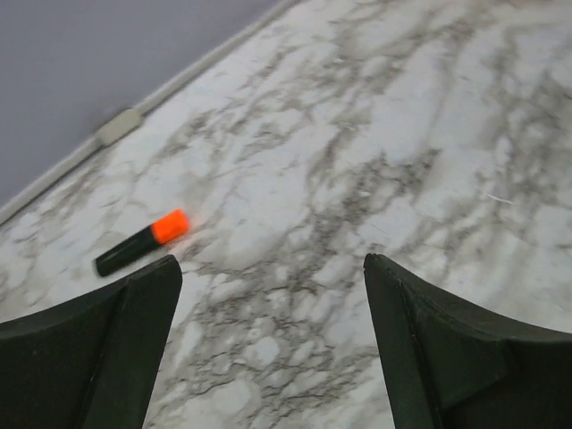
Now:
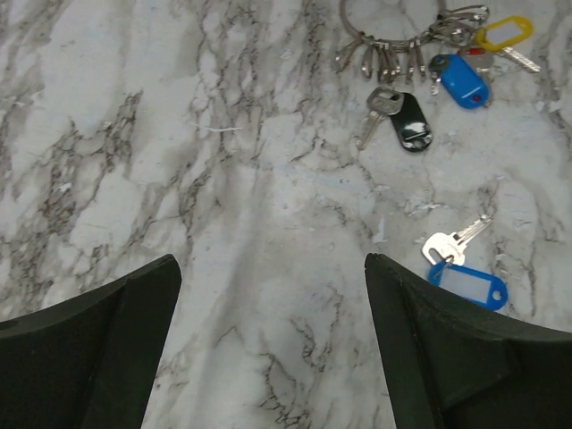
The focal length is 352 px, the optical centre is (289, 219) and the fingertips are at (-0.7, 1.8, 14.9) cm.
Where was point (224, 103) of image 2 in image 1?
[508, 180]
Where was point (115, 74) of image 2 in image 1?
[425, 130]
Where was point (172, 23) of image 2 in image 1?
[481, 107]
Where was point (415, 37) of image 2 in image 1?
out of view
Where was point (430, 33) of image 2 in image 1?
out of view
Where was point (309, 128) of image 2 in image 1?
out of view
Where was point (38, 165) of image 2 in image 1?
[351, 173]
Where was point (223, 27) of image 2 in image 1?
[525, 122]
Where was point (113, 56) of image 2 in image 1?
[427, 118]
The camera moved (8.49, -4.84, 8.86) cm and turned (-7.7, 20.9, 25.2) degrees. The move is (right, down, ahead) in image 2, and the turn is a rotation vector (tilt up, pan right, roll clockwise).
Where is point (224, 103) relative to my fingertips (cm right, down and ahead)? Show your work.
In image 1: (508, 180)
Lens distortion: small
Corrected for the turn = (508, 180) rotated by (7.7, -20.9, -25.2) degrees = (323, 84)
Parallax in x = 323 - 224 = 99 px
Pixels from centre = 323 - 289 = 34 px
Depth = (focal length * move right - pixels from centre * move ahead) / parallax = (352 * 8.49 - 34 * 8.86) / 99 = (2988.48 - 301.24) / 99 = 2687.24 / 99 = 27.1 cm
Right of the camera = (x - centre x) * depth / focal length = (224 - 289) * 27.1 / 352 = -5.0 cm
Down from the camera = (y - centre y) * depth / focal length = (103 - 219) * 27.1 / 352 = -8.9 cm
From the fingertips = (right, down, depth) - fingertips = (-5.0, -8.9, 27.1) - (-0.7, 1.8, 14.9) = (-4.3, -10.7, 12.2) cm
If I closed now, would that point be between the fingertips? no
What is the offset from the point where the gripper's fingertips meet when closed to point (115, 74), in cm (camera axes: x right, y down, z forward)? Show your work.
In image 1: (425, 130)
Lens distortion: small
Corrected for the turn = (425, 130) rotated by (7.7, -20.9, -25.2) degrees = (237, 62)
Parallax in x = 237 - 115 = 122 px
Pixels from centre = 237 - 289 = -52 px
Depth = (focal length * move right - pixels from centre * move ahead) / parallax = (352 * 8.49 - (-52) * 8.86) / 122 = (2988.48 - (-460.72)) / 122 = 3449.2 / 122 = 28.3 cm
Right of the camera: about -14.2 cm
Down from the camera: about -11.8 cm
From the fingertips = (right, down, depth) - fingertips = (-14.2, -11.8, 28.3) - (-0.7, 1.8, 14.9) = (-13.5, -13.6, 13.4) cm
If I closed now, would that point be between the fingertips? no
